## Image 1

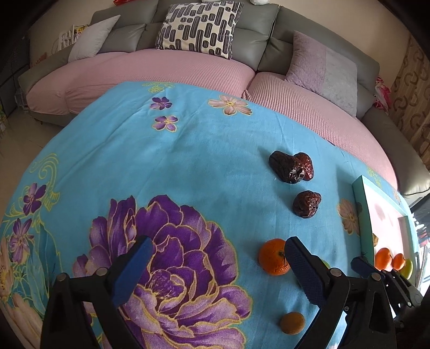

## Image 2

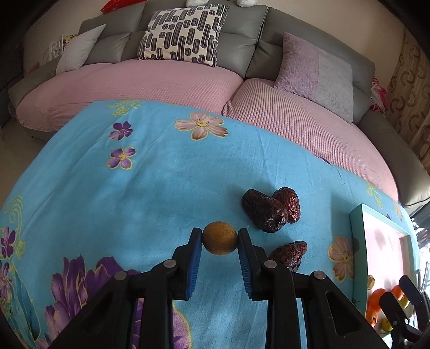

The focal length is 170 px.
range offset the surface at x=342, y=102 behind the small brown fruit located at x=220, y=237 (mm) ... 370
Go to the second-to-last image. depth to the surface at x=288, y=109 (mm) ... 383
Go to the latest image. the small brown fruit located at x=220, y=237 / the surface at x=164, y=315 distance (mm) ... 67
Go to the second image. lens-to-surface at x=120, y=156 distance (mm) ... 191
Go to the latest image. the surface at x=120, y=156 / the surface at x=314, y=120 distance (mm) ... 495
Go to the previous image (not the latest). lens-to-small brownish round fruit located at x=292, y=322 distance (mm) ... 104
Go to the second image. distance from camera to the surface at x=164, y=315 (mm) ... 44
